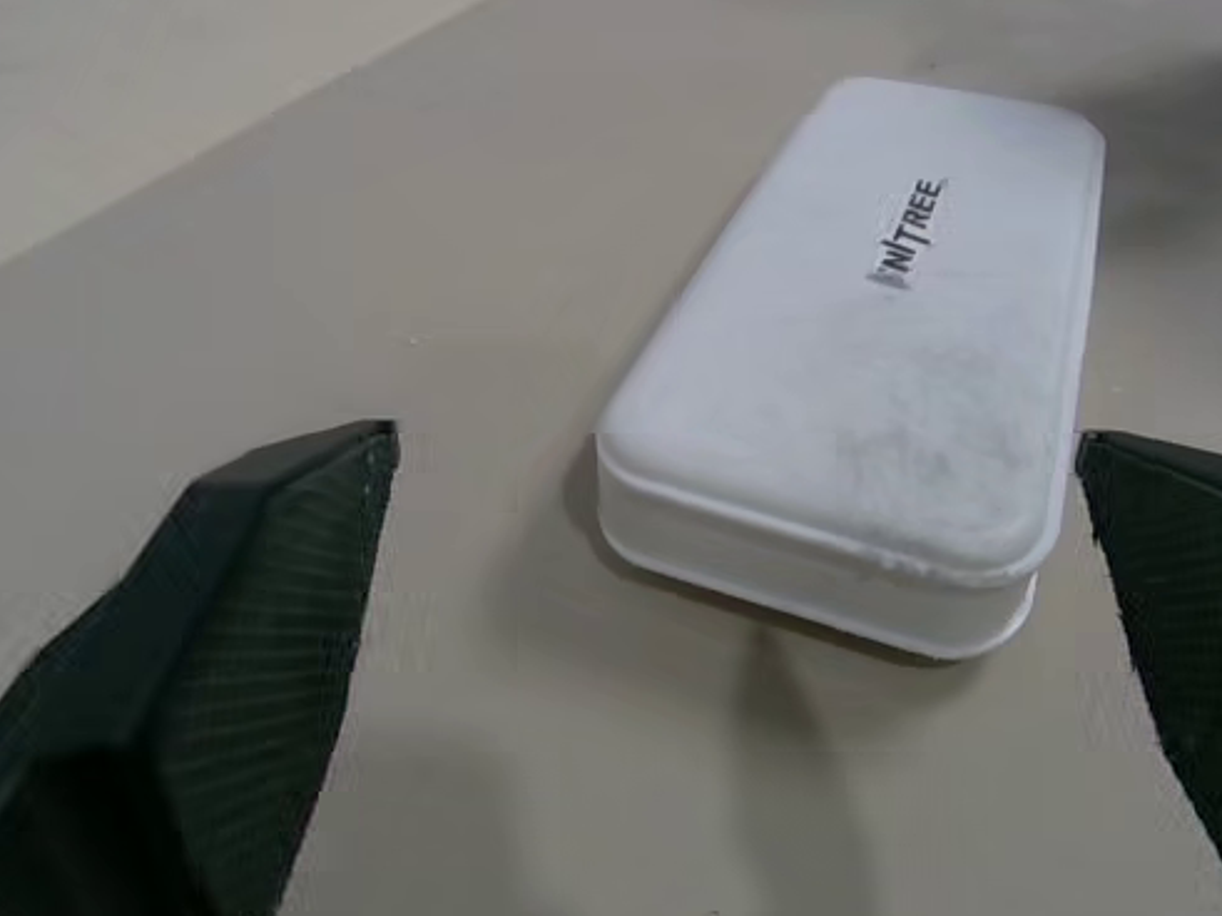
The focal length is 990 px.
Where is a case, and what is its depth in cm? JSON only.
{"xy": [877, 357], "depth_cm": 19.3}
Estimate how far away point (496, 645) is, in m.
0.17
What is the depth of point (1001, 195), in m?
0.25
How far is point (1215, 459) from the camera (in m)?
0.09
